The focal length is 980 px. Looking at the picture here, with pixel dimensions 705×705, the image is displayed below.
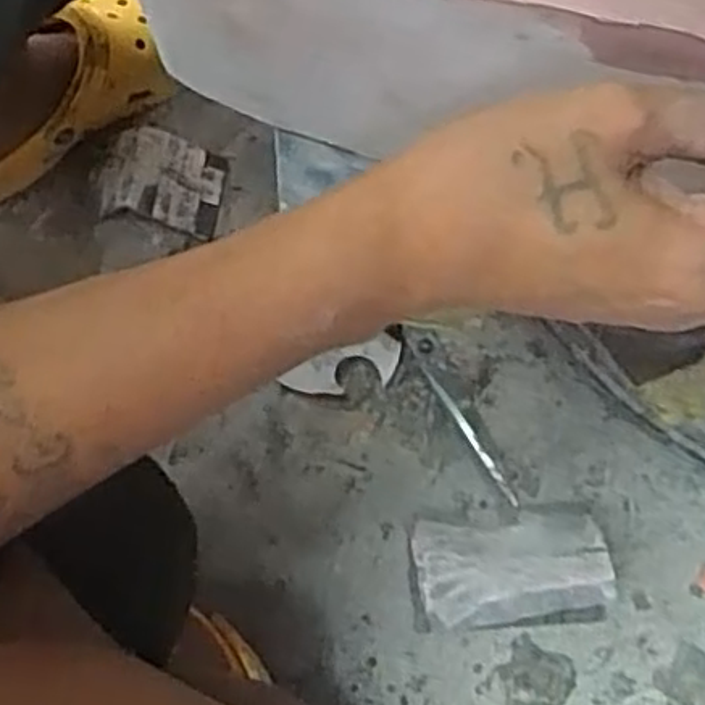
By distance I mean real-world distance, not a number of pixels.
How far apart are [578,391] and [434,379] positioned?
0.094m

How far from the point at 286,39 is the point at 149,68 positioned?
0.368 metres

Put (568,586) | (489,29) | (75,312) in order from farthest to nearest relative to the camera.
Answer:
(568,586) → (489,29) → (75,312)

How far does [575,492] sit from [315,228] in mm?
430

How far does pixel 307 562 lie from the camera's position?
62.4 cm

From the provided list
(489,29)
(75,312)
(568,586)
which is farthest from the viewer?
(568,586)

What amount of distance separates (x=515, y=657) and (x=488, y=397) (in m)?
0.158

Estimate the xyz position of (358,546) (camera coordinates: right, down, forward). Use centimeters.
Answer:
(0.3, 11.9, 62.9)

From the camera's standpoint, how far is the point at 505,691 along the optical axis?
611mm

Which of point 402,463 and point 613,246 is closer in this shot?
point 613,246

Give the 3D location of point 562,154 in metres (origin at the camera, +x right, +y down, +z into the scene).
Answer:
(0.054, -0.052, 0.254)

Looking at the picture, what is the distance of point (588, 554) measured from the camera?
613mm

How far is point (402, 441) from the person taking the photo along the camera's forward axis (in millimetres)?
650

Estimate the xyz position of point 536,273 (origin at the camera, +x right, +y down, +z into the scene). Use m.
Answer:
(0.047, -0.021, 0.255)

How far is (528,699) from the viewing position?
611mm

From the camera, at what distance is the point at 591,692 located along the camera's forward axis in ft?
2.014

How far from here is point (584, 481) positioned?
2.126 ft

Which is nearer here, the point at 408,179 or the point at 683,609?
the point at 408,179

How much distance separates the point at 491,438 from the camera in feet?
2.144

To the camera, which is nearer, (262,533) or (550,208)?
(550,208)

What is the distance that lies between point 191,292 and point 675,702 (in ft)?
1.574

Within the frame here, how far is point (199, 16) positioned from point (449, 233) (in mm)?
151

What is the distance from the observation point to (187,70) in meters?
0.392
